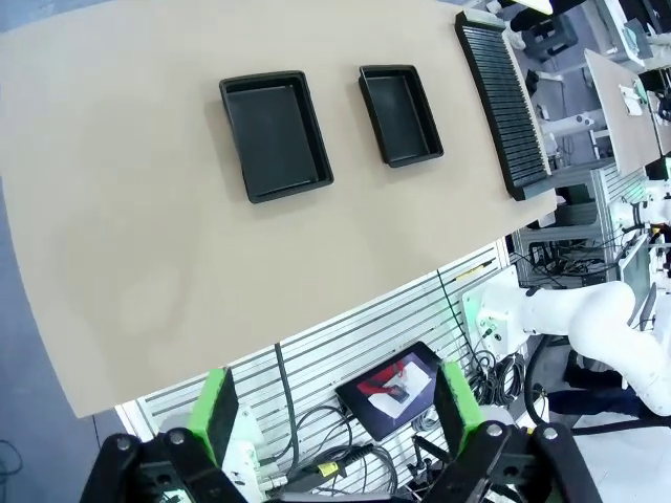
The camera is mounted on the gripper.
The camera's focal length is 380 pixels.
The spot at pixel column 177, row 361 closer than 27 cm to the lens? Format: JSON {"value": false}
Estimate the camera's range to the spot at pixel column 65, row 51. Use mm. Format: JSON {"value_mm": 393}
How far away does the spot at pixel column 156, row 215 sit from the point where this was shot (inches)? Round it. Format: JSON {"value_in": 19}
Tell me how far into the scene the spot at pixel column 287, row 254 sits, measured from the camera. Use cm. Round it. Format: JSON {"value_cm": 57}
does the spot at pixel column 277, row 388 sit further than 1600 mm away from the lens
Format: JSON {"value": false}
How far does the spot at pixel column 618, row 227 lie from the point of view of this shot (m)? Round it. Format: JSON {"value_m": 1.49}
